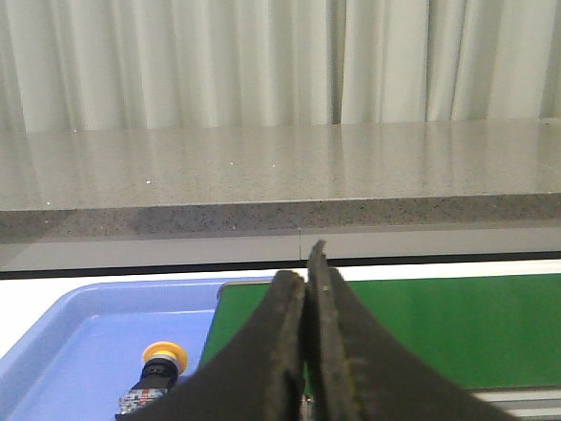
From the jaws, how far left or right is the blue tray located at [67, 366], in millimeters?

212mm left

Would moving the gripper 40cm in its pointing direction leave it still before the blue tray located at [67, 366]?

no

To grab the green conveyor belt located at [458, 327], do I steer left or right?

right

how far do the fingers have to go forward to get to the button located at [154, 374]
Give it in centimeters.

about 20.1cm

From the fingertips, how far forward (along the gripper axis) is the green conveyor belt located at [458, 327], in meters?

about 0.207m

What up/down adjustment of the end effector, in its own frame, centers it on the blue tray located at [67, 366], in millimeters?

226mm down

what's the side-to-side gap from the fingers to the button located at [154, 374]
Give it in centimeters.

11.5cm left

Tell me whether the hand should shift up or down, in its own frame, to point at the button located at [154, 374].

down

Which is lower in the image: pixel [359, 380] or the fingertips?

pixel [359, 380]

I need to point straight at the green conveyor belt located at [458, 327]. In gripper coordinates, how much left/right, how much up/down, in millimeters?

121mm right, then 154mm down

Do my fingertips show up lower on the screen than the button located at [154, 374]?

no

